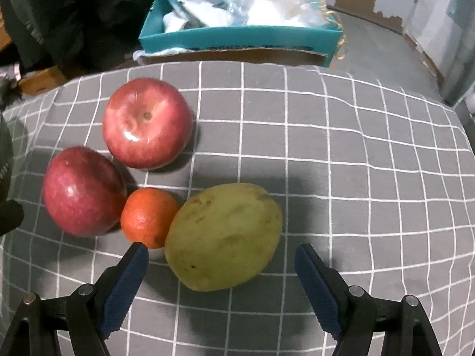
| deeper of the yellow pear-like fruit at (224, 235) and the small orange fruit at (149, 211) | The small orange fruit |
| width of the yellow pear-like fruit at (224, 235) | 7.4 cm |
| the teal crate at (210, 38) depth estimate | 28.6 cm |
